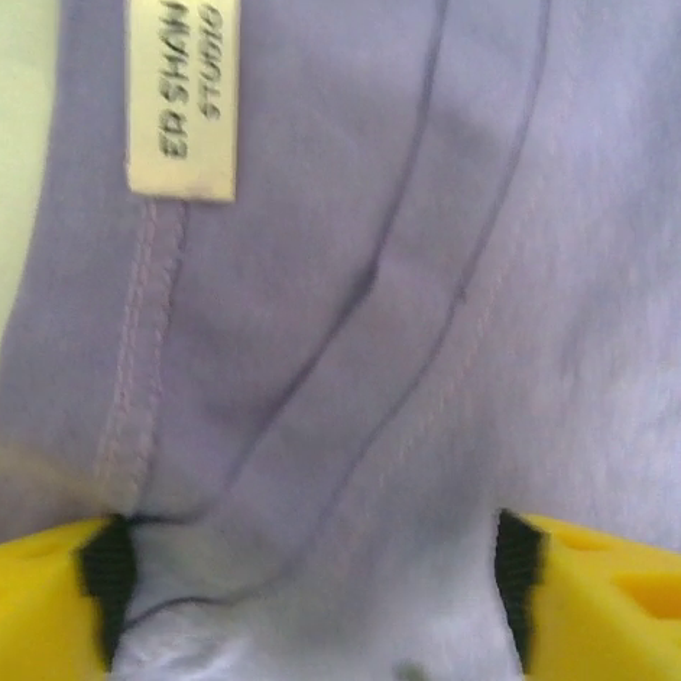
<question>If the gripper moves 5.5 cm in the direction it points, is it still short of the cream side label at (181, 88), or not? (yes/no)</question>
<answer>No</answer>
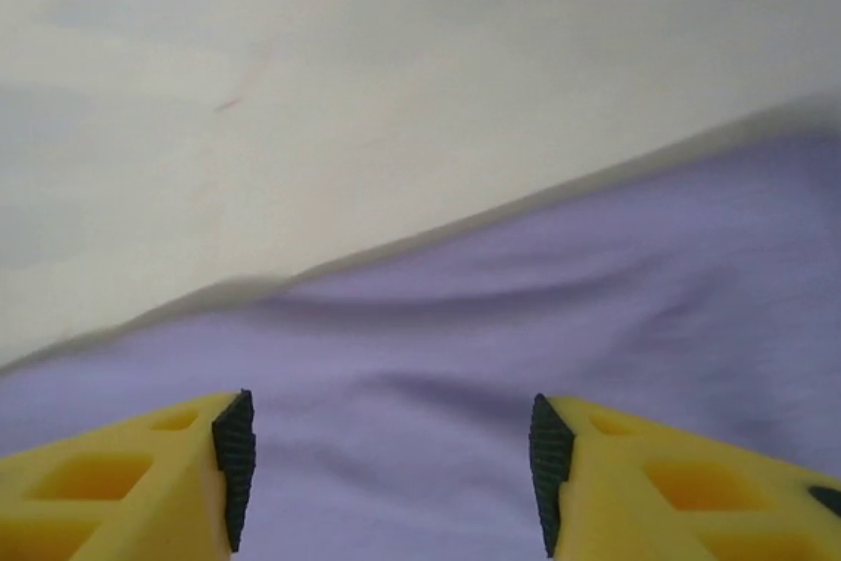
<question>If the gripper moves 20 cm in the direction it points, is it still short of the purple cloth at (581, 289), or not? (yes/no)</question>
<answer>No</answer>
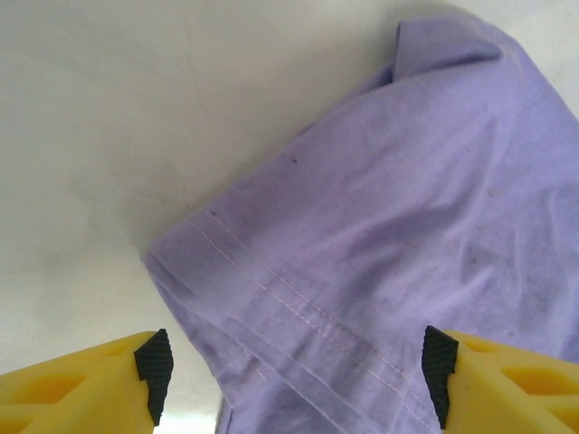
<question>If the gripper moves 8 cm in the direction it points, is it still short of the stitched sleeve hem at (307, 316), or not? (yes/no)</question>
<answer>No</answer>
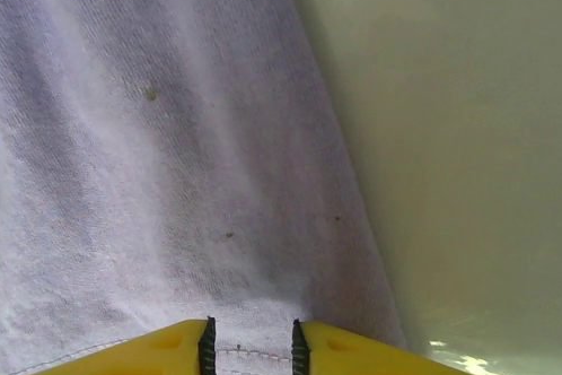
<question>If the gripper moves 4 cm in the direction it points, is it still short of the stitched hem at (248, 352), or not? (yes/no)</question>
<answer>No</answer>
